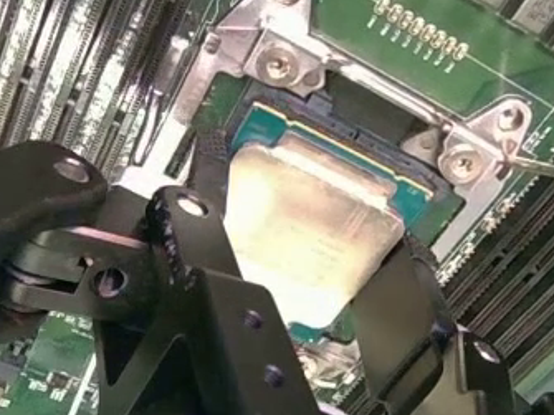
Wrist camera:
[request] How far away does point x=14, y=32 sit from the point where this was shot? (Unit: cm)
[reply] About 13.3 cm
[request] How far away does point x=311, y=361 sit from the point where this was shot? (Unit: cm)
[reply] About 17.5 cm
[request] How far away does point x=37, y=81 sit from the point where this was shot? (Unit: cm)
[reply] About 13.8 cm
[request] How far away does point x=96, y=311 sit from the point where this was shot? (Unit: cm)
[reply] About 10.2 cm
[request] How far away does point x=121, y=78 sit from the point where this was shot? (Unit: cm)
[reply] About 13.9 cm
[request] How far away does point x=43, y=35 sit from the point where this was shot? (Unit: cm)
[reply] About 13.4 cm
